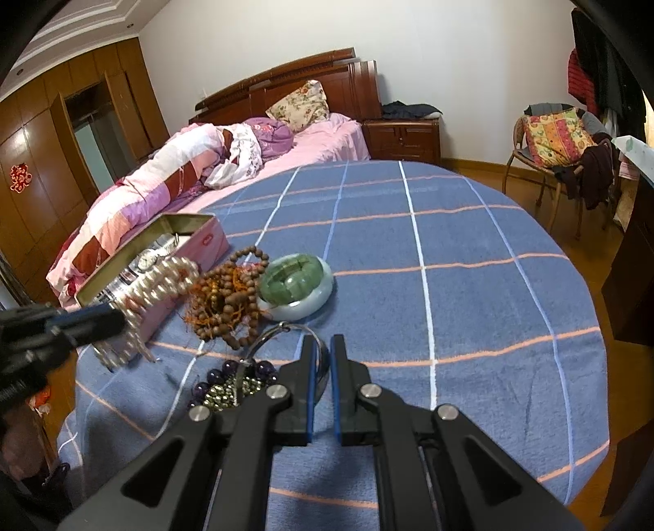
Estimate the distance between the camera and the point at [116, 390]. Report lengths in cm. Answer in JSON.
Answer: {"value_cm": 16.4}
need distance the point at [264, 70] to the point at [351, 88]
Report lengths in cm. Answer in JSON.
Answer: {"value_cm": 93.3}
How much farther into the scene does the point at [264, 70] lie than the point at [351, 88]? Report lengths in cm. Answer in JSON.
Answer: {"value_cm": 24.2}
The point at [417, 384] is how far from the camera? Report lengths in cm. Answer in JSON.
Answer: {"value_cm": 13.3}
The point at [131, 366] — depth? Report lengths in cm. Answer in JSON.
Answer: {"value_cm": 19.0}
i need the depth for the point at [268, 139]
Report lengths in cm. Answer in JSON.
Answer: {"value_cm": 115.0}
